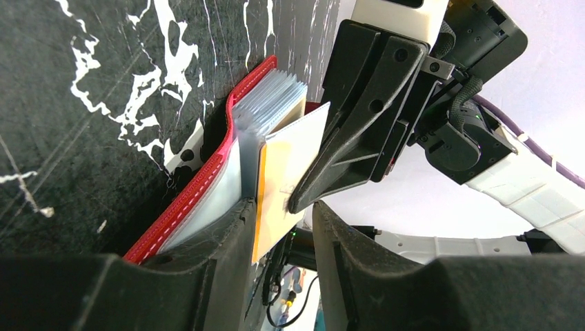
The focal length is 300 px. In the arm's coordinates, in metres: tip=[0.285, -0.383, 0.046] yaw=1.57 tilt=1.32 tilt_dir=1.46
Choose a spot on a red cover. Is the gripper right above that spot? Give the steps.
Red cover: at (145, 248)
Spot straight below the gripper: (266, 200)
Offset right in the picture ≈ -0.048 m
Offset up in the picture ≈ 0.048 m (as if seen from straight overhead; perspective puts the point's pixel below the landing spot)
Picture right, in the arm's axes = (cos(yaw), sin(yaw)) = (cos(1.57), sin(1.57)) = (0.001, 1.000)
Picture up, in the arm's axes = (-sin(yaw), cos(yaw)) = (-1.000, 0.001)
Move = offset right × picture right + offset up × picture up = -0.048 × (0.001, 1.000) + 0.048 × (-1.000, 0.001) = (-0.048, -0.048) m
Goal = tip + move = (0.285, -0.383) + (-0.048, -0.048) = (0.237, -0.431) m
Length of the move = √((-0.048)² + (-0.048)²) = 0.068 m
Lined up (within 0.02 m)? 0.068 ≥ 0.02, so no
